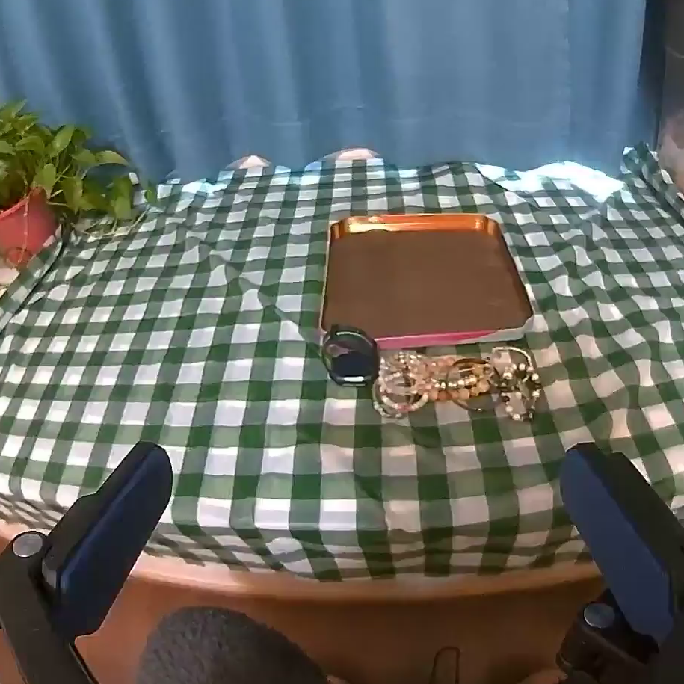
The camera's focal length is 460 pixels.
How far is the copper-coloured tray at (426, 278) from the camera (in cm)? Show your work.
Physical size ≈ 26.3 cm
Edge pixels: (325, 284), (520, 277)
Apparent size = √((520 − 325)² + (284 − 277)²) = 195 px
Depth = focal length × physical size ÷ apparent size = 460 × 26.3 ÷ 195 = 62.0 cm
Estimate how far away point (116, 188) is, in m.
0.753
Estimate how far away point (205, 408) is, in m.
0.472
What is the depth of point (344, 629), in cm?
69.5
